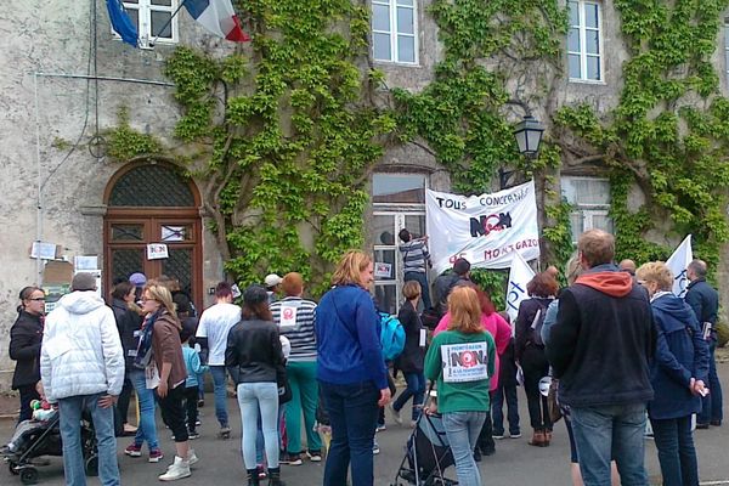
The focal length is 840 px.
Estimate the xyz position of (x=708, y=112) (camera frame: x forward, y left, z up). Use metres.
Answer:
(16.95, -6.99, 2.65)

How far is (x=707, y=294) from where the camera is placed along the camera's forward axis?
9.01 metres

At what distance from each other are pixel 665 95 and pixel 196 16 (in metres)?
9.44

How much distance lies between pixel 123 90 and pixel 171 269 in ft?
9.27

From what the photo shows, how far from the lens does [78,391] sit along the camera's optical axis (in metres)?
6.34

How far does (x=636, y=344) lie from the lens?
4.87 m

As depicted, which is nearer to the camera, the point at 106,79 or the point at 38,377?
the point at 38,377

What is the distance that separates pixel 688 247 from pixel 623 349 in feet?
24.8

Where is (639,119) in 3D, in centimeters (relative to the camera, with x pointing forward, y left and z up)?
(1617, -533, 239)

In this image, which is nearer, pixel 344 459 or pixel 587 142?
pixel 344 459

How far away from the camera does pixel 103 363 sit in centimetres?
647

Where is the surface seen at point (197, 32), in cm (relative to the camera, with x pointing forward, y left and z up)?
(1308, 262, 330)

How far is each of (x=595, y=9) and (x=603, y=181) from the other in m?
3.43

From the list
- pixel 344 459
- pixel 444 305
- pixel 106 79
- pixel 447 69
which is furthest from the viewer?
pixel 447 69

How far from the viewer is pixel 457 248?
557 inches

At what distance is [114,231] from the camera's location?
42.0 ft

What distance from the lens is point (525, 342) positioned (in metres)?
8.42

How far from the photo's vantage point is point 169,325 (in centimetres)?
764

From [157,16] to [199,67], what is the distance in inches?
40.7

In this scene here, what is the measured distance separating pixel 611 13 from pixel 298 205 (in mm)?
7793

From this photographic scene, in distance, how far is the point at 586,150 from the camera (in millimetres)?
16047

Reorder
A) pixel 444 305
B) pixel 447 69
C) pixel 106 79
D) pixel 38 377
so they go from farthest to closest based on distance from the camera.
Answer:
1. pixel 447 69
2. pixel 106 79
3. pixel 444 305
4. pixel 38 377

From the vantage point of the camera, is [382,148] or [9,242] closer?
[9,242]
